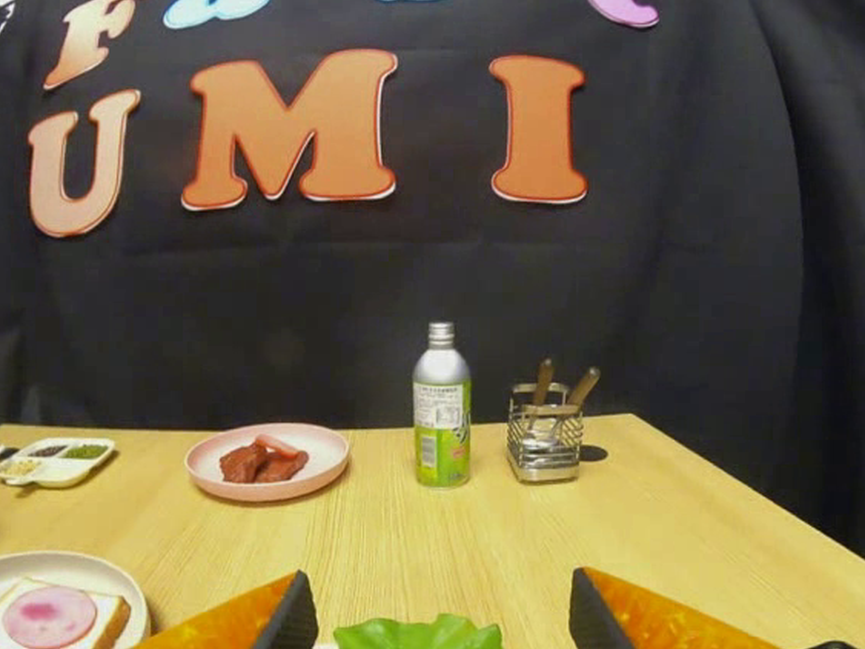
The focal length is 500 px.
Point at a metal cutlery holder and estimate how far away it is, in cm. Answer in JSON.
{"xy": [547, 425], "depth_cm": 54.5}
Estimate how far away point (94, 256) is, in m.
0.77
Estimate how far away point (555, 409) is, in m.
0.53
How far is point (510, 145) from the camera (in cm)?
73.5
